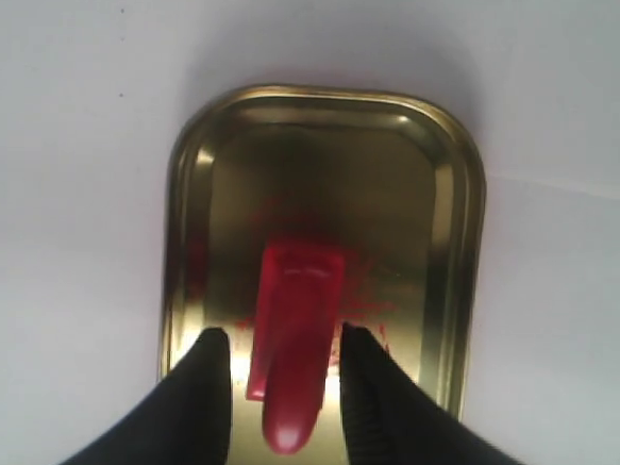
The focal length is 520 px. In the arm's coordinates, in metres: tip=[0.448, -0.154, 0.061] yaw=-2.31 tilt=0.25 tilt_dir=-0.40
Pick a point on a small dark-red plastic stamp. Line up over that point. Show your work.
Small dark-red plastic stamp: at (297, 313)
Where the gripper would land: (285, 364)
Gap right in the picture ≈ 0.003 m
Gap up in the picture ≈ 0.010 m
Picture right, in the arm's axes = (cos(yaw), sin(yaw)) = (cos(-2.31), sin(-2.31)) = (-0.674, -0.739)
Picture up, in the arm's axes = (-sin(yaw), cos(yaw)) = (0.739, -0.674)
Move = gap right × picture right + gap up × picture up = 0.003 × (-0.674, -0.739) + 0.010 × (0.739, -0.674) = (0.005, -0.009) m
Goal = tip + move = (0.448, -0.154) + (0.005, -0.009) = (0.453, -0.163) m
Distance to move = √(0.005² + (-0.009)²) = 0.010 m
Lined up already (within 0.02 m)? 0.010 < 0.02, so yes
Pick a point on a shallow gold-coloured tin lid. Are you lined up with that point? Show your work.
Shallow gold-coloured tin lid: at (465, 205)
Where the gripper would land: (285, 364)
Gap right in the picture ≈ 0.049 m
Gap up in the picture ≈ 0.034 m
Picture right, in the arm's axes = (cos(yaw), sin(yaw)) = (cos(-2.31), sin(-2.31)) = (-0.674, -0.739)
Picture up, in the arm's axes = (-sin(yaw), cos(yaw)) = (0.739, -0.674)
Move = gap right × picture right + gap up × picture up = 0.049 × (-0.674, -0.739) + 0.034 × (0.739, -0.674) = (-0.008, -0.059) m
Goal = tip + move = (0.448, -0.154) + (-0.008, -0.059) = (0.440, -0.213) m
Distance to move = √((-0.008)² + (-0.059)²) = 0.060 m
Lined up (within 0.02 m)? 0.060 ≥ 0.02, so no
